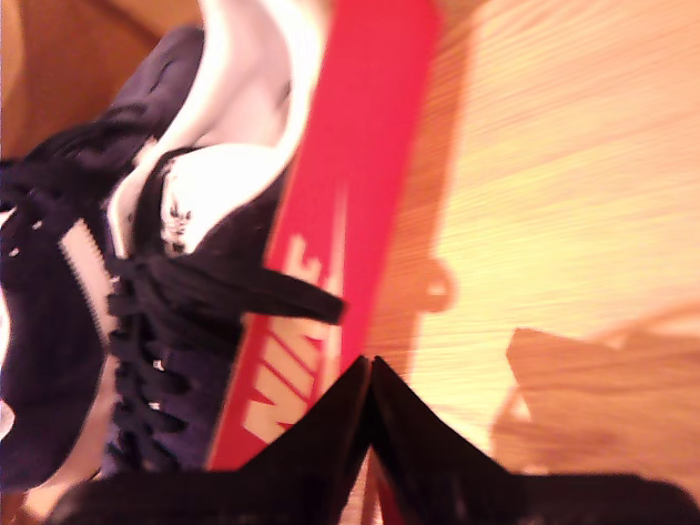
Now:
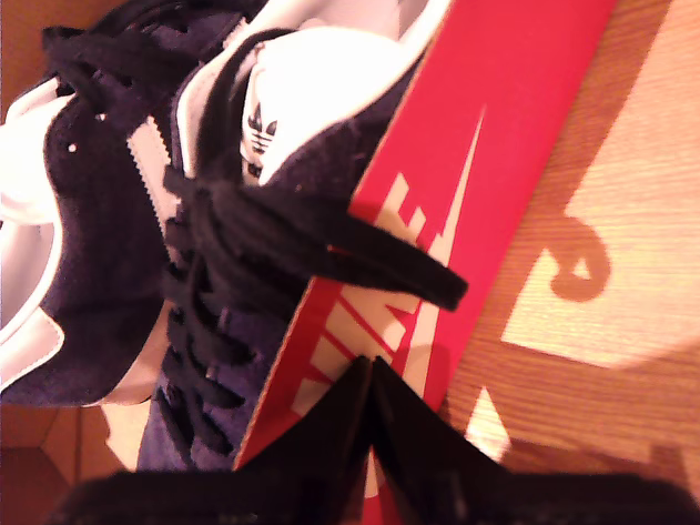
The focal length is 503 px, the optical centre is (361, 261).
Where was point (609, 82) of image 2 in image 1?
[431, 148]
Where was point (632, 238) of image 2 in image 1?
[464, 255]
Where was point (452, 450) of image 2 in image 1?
on the gripper
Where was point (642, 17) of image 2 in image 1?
[445, 100]
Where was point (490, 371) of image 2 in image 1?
hidden
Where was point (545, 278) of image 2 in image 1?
[412, 296]
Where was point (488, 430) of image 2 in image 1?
hidden
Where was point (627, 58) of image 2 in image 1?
[439, 130]
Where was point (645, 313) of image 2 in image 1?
[480, 307]
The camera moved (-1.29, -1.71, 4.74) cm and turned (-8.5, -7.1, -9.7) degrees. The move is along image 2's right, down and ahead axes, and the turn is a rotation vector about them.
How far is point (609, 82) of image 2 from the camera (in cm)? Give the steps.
In image 1: (431, 148)
Lens distortion: small
Without the rotation = (431, 148) rotated by (8.5, 7.1, 9.7) degrees = (527, 82)
Shift in x = 527 - 609 = -82 px
Pixels from centre = 527 - 361 = 166 px
Depth = (focal length * move right - pixels from centre * move ahead) / shift = (503 * (-1.29) - 166 * 4.74) / (-82) = (-648.87 - 786.84) / (-82) = -1435.71 / (-82) = 17.5 cm
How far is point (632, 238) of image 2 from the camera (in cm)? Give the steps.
In image 1: (464, 255)
Lens distortion: small
Without the rotation = (464, 255) rotated by (8.5, 7.1, 9.7) degrees = (538, 202)
Shift in x = 538 - 632 = -94 px
Pixels from centre = 538 - 361 = 177 px
Depth = (focal length * move right - pixels from centre * move ahead) / shift = (503 * (-1.29) - 177 * 4.74) / (-94) = (-648.87 - 838.98) / (-94) = -1487.85 / (-94) = 15.8 cm
